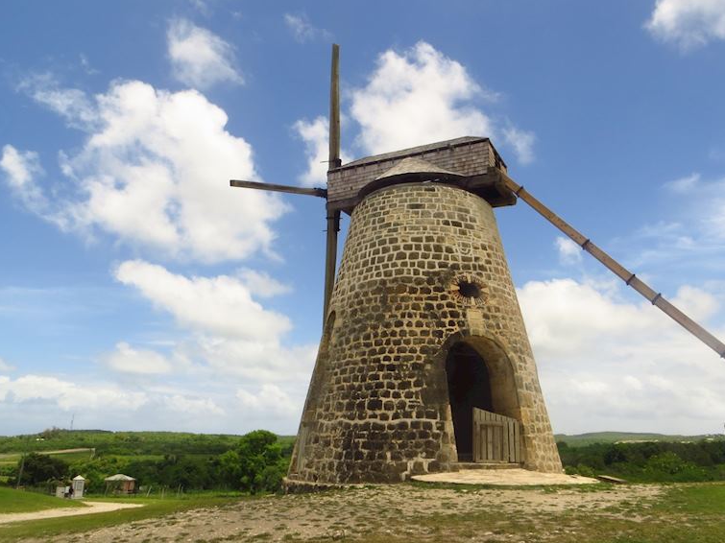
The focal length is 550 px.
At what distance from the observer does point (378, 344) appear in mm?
12732

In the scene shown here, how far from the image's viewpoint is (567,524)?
22.9ft

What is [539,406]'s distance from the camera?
13.6 meters

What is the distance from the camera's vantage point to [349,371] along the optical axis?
42.1ft

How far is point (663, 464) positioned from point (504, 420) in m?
15.6

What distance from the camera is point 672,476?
18.6 metres

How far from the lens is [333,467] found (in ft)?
39.1

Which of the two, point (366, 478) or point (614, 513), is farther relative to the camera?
point (366, 478)

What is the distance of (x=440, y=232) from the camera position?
550 inches

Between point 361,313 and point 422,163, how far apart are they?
4.81 meters

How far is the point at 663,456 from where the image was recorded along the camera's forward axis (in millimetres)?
27001

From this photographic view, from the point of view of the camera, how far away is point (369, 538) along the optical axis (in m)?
6.51

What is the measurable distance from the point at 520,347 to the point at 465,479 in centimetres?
422

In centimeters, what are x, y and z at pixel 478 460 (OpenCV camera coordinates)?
(260, 424, 1230)

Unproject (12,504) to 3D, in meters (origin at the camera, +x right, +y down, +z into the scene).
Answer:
(-13.28, 8.85, 20.99)

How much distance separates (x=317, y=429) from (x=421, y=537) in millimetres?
6679

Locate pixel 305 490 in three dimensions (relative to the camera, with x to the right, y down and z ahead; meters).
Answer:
(-1.25, 4.83, 12.13)

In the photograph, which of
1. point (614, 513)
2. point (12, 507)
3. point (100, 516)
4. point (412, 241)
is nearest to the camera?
point (614, 513)

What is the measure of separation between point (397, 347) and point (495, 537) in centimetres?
635

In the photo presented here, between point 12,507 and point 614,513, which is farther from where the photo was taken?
point 12,507

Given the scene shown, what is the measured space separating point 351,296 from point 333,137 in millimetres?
7548

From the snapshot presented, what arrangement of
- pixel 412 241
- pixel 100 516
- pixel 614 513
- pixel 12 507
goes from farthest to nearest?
pixel 12 507, pixel 412 241, pixel 100 516, pixel 614 513
